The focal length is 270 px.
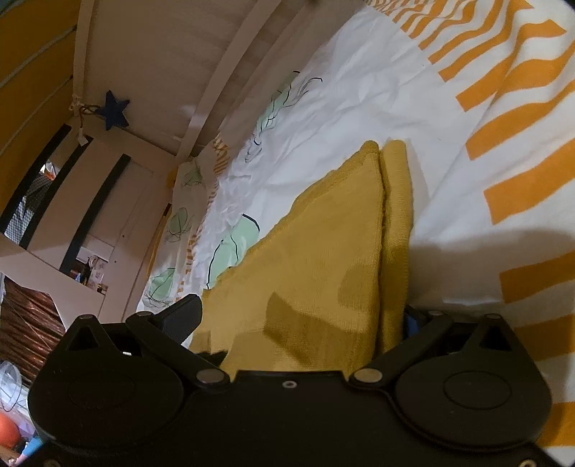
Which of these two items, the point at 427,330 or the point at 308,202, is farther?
the point at 308,202

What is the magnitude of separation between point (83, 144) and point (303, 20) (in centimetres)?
121.5

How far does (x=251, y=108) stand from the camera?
82.2 centimetres

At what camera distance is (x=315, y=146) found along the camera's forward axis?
0.821ft

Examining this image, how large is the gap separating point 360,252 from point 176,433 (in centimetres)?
11.1

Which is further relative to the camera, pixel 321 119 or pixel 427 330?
pixel 321 119

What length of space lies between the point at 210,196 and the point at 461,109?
90.0 centimetres

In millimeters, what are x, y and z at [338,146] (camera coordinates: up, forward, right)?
(75, 215, 40)

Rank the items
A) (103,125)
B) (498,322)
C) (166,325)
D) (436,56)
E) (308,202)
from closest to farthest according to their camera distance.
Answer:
(498,322), (166,325), (436,56), (308,202), (103,125)

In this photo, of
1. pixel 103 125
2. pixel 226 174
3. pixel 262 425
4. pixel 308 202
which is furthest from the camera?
pixel 103 125

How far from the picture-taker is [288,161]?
293 mm

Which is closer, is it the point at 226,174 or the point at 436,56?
the point at 436,56

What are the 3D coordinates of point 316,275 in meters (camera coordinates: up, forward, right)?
(-0.023, 0.151, 0.015)

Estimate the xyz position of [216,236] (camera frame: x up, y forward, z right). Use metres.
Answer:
(-0.003, 0.535, -0.152)

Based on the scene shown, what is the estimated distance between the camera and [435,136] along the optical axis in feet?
0.396

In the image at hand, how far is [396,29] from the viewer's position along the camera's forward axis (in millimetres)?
191

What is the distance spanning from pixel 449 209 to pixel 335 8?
2.155 feet

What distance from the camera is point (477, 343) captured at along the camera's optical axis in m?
0.058

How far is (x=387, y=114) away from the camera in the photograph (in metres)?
0.167

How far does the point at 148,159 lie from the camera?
1245mm

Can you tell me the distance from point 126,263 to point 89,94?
93.8 centimetres

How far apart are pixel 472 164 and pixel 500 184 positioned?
0.71 inches

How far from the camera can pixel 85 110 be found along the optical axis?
0.934 meters
